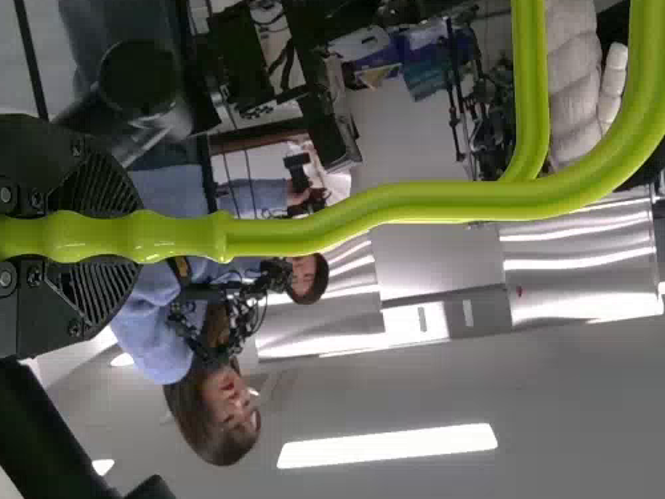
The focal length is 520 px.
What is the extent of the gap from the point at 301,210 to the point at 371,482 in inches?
76.91

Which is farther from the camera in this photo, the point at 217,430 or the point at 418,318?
the point at 418,318

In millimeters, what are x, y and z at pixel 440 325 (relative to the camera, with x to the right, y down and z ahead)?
(798, 560, 3939)

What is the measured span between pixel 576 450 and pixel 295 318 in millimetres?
2055

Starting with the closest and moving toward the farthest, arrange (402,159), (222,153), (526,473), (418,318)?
(222,153) < (526,473) < (418,318) < (402,159)

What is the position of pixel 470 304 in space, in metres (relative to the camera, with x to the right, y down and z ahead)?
(1.004, 0.398, 3.904)

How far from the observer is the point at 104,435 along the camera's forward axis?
3.791m

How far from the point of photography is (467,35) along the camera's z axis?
3400 mm

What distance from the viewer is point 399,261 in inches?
193.66

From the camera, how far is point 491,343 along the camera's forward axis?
14.480 feet

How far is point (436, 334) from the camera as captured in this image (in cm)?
395.2

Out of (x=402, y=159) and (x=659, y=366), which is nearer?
(x=659, y=366)

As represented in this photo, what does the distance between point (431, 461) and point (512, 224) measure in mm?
1698

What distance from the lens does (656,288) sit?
12.189 ft

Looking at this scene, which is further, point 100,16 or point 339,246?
point 339,246

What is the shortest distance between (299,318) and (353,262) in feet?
1.971

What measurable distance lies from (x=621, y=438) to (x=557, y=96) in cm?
191.4

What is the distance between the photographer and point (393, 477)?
2.806 metres

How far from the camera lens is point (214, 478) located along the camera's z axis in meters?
3.064

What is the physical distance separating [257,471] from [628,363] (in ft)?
8.387

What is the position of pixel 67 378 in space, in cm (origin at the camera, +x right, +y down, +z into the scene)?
(-246.4, 120.1, 472.5)

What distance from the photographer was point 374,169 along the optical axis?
4.891 m

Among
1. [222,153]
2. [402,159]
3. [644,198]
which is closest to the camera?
[222,153]
